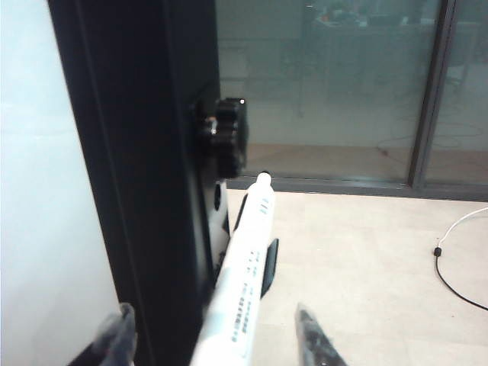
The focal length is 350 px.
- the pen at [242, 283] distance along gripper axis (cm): 1.3
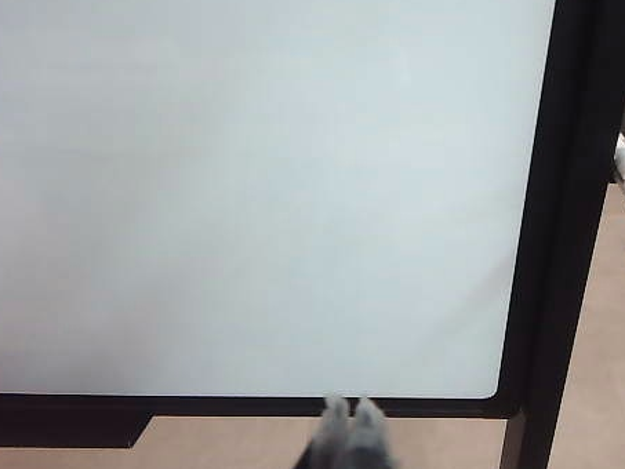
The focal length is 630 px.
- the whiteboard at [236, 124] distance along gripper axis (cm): 21.7
